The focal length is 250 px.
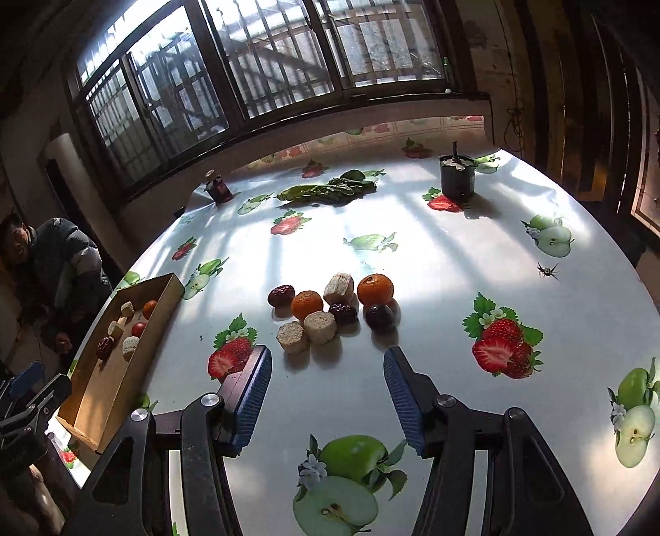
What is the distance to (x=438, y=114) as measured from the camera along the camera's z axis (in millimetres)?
949

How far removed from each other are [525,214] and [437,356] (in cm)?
27.1

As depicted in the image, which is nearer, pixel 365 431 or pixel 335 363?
pixel 365 431

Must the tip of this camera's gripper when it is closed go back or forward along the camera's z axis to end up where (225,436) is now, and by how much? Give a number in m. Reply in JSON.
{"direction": "back", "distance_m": 0.065}

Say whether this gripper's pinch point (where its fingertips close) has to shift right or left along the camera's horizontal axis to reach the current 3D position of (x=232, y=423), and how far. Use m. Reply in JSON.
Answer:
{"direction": "left", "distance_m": 0.032}

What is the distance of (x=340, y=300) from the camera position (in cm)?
24.6

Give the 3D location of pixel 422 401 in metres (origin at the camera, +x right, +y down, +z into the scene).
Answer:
(0.031, 0.038, 0.072)

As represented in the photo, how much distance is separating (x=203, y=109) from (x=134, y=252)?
4.253ft

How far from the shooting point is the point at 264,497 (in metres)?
0.14

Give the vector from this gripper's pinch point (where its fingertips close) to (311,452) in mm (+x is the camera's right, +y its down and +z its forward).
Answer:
(-12, 91, 32)

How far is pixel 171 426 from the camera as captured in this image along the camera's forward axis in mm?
64

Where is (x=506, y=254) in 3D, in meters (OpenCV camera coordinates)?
(0.211, -0.036, 0.240)

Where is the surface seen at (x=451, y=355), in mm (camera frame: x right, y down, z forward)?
(104, 59, 185)

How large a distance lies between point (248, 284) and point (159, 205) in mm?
1690

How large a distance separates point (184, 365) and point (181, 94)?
5.569 feet

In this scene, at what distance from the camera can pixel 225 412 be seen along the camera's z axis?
7.3 centimetres

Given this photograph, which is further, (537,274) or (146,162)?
(146,162)

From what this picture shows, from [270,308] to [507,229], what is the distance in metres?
0.32

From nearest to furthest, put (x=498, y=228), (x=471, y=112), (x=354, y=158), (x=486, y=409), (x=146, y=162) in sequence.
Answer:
(x=486, y=409), (x=498, y=228), (x=354, y=158), (x=471, y=112), (x=146, y=162)

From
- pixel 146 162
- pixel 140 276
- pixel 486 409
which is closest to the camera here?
pixel 486 409

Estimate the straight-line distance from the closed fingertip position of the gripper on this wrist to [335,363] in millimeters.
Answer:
92

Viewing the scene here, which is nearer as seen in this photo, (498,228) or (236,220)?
(498,228)

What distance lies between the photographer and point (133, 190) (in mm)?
1512

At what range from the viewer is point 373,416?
171mm

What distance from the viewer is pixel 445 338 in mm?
199

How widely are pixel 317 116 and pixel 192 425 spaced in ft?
4.34

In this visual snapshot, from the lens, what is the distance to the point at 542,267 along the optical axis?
20.9cm
